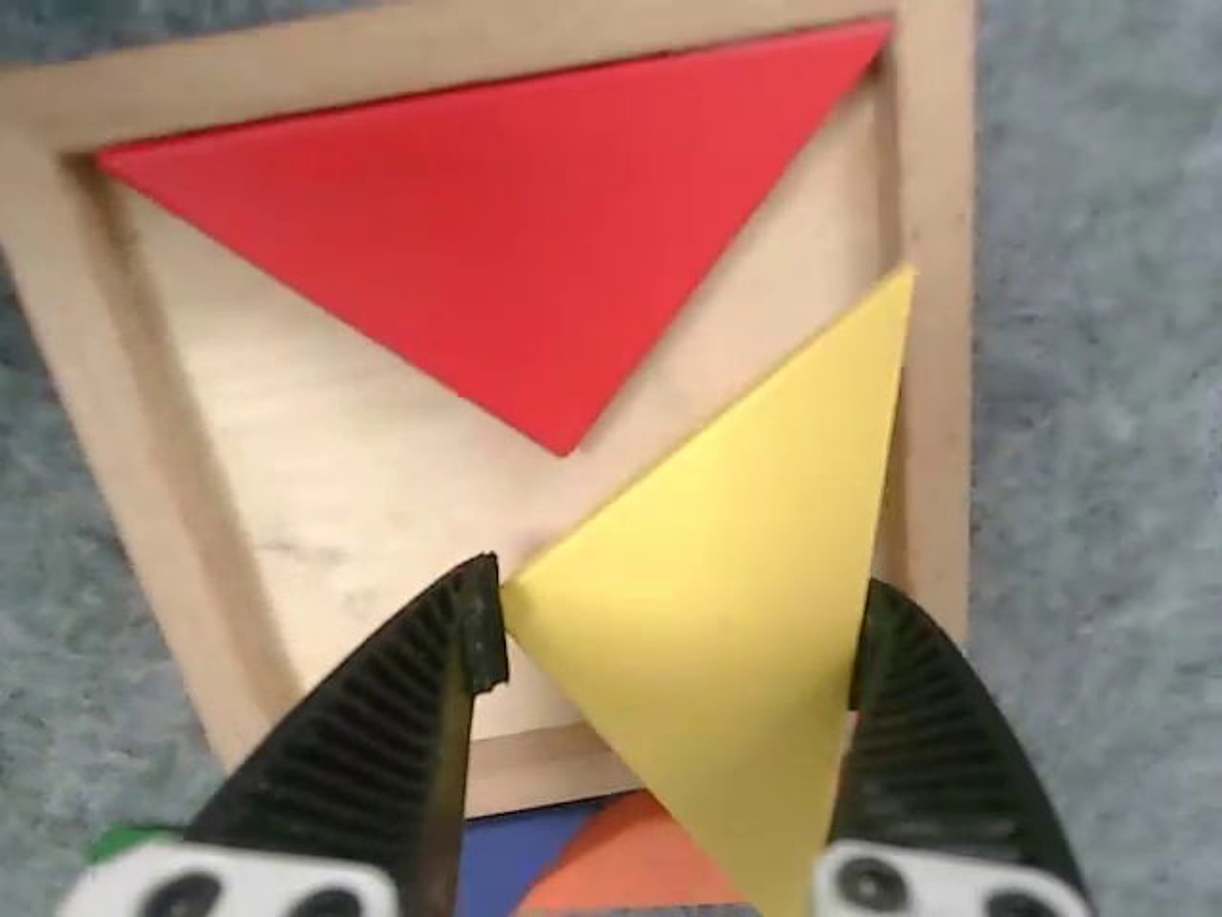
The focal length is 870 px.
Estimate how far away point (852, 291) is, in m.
0.13
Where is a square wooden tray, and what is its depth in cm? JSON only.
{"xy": [936, 287], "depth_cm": 13.1}
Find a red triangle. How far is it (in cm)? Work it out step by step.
Position in the image: (518, 230)
Endpoints: (491, 83), (551, 449)
Span in the image = √((551 - 491)² + (449 - 83)²) = 371 px
Actual span ≈ 5.1 cm
Distance from the camera = focal length · actual span / span in the image = 870 · 5.1 / 371 = 12.0 cm
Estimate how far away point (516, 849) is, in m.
0.16
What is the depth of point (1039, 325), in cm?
14.2
